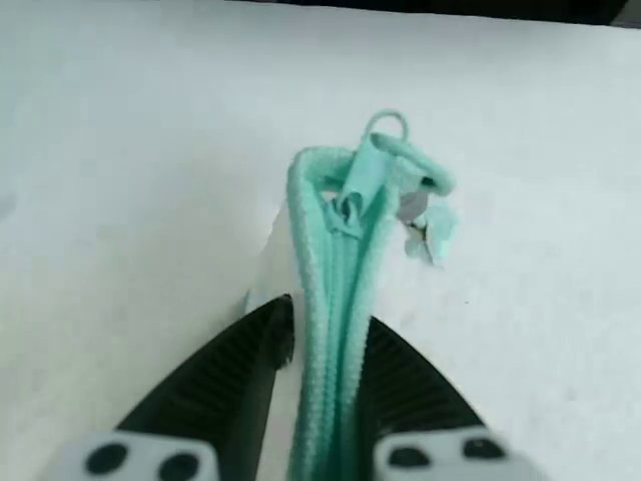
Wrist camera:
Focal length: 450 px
Please tell me the depth of the spot at (69, 369) as seen from the camera. I need it in cm.
Answer: 31.2 centimeters
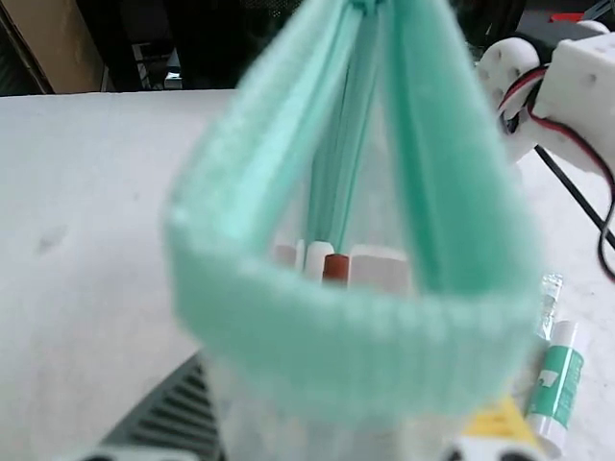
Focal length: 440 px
Please tell me the depth of the spot at (593, 239) as seen from the camera. I need it in cm.
Answer: 33.1 centimeters
